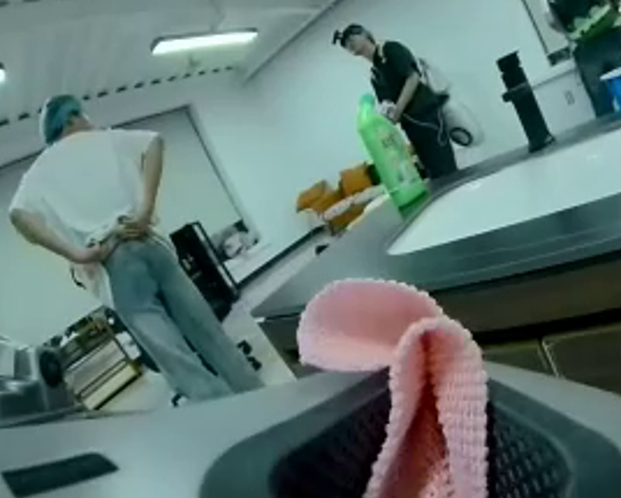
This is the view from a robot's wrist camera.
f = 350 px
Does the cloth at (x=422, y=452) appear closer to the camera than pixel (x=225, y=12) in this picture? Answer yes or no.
Yes.
